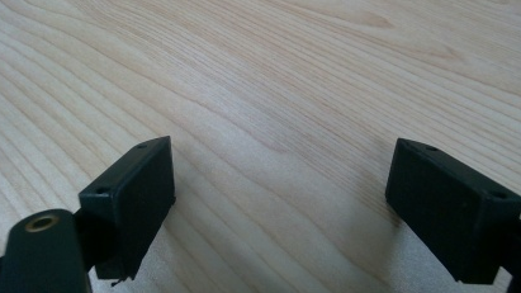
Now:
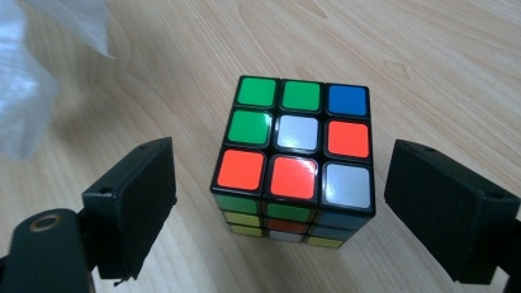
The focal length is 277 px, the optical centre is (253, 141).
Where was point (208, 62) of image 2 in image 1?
out of view
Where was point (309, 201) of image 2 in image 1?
moved
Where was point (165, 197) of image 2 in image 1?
on the gripper
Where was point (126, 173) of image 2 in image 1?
on the gripper
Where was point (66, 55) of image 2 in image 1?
out of view
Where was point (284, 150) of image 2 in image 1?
out of view
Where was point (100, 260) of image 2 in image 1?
on the gripper
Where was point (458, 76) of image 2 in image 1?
out of view
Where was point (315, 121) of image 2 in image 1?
out of view
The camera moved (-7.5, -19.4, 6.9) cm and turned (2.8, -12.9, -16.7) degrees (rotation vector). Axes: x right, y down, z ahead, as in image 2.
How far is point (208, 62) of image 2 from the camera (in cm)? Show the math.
Match in image 1: out of view, so can't triangulate
Depth by eye ≈ 20.8 cm
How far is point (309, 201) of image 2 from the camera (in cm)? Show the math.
Match in image 1: it moved, so can't triangulate
Depth by eye ≈ 9.0 cm
